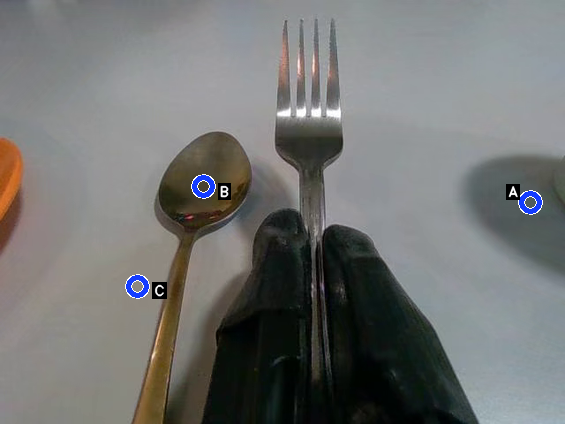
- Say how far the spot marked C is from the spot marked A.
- roughly 6.6 inches
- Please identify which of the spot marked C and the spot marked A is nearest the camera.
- the spot marked C
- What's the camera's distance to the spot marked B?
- roughly 6.1 inches
